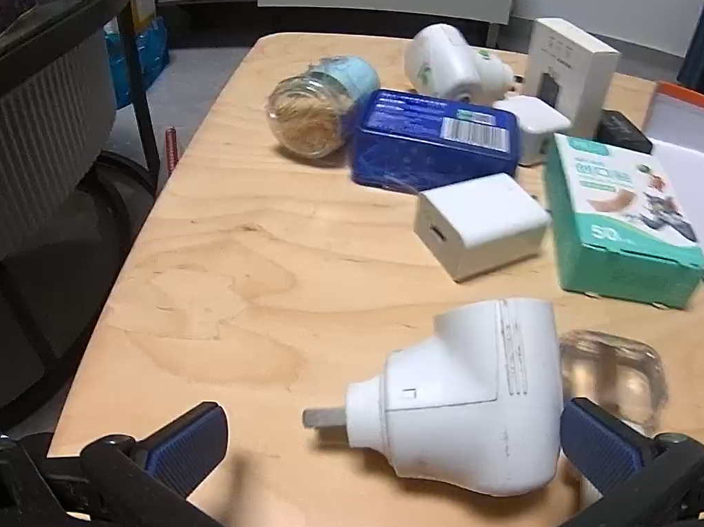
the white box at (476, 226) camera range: 21 cm
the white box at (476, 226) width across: 5 cm
